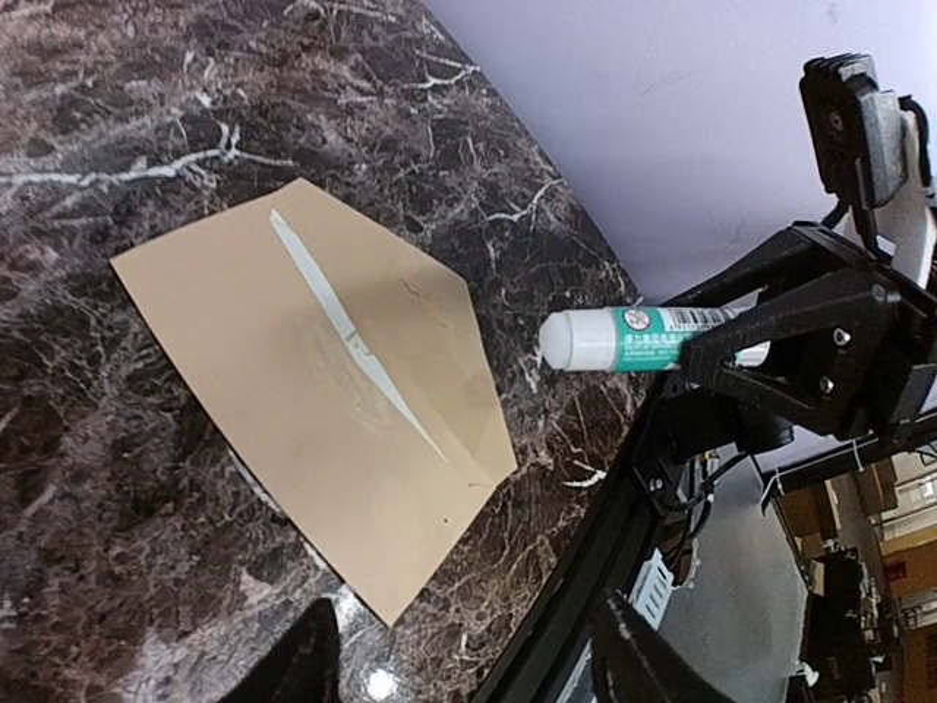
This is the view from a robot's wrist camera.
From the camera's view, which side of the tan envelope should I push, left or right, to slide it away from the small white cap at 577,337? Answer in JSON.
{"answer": "right"}
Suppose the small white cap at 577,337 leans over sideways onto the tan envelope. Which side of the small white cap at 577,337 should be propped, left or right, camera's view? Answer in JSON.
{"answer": "left"}
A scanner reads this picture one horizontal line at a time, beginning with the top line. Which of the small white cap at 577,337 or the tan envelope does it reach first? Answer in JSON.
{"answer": "the small white cap"}
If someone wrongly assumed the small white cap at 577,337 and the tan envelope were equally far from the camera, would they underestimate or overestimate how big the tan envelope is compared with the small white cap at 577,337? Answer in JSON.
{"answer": "underestimate"}
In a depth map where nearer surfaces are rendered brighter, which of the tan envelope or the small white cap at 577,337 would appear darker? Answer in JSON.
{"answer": "the tan envelope"}
